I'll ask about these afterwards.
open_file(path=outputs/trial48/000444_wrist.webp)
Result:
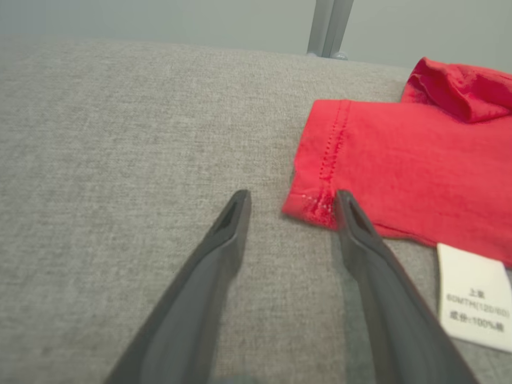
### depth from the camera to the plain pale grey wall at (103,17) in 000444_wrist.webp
457 millimeters

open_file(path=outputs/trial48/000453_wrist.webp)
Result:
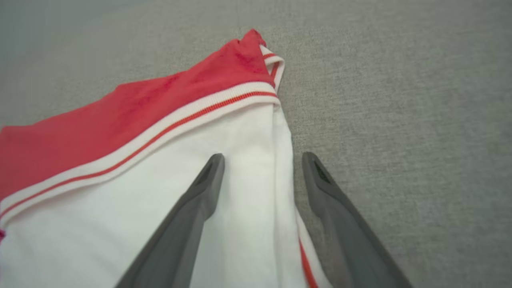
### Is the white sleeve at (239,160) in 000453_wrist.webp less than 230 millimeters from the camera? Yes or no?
Yes

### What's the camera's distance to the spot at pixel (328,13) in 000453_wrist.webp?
157 millimeters

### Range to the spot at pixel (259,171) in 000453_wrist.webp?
101 millimeters

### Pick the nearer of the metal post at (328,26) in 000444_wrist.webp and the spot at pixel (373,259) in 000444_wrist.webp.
The spot at pixel (373,259) in 000444_wrist.webp

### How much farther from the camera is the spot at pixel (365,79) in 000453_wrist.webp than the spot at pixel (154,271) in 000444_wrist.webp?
27 millimeters

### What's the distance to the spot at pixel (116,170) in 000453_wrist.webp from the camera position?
121 millimeters

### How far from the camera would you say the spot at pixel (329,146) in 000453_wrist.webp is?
101 millimeters

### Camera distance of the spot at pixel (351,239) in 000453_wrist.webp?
63 millimeters

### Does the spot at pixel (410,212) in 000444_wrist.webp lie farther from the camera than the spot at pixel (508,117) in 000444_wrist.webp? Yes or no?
No

